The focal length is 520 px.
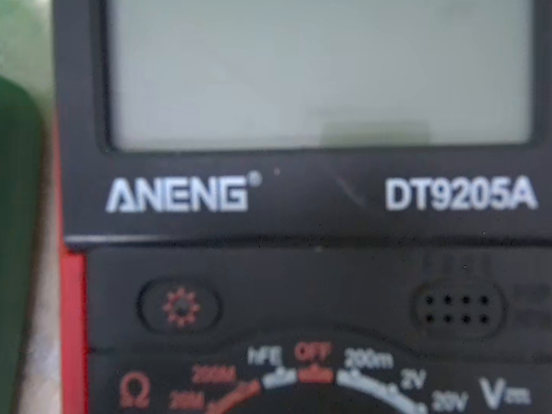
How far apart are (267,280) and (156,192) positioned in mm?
20

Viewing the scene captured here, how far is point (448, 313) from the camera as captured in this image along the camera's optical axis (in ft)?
0.23

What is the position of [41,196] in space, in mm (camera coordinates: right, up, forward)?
(-51, 2, 120)

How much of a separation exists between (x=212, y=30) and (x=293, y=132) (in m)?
0.02

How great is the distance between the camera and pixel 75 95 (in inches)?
3.13

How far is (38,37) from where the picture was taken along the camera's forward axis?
12.0cm

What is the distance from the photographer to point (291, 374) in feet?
0.24

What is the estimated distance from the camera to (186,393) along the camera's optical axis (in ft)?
0.25

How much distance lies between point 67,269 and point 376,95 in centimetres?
5.2

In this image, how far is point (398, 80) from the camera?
2.81 inches

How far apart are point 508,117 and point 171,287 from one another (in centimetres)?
5.2

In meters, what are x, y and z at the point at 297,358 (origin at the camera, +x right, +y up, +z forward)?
(0.003, -0.020, 0.072)

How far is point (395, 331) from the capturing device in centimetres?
7.1

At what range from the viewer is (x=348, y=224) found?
0.07 m

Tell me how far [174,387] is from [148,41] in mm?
47

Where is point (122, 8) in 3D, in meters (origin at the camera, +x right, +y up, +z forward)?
(-0.022, 0.027, 0.078)

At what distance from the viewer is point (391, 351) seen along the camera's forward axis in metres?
0.07
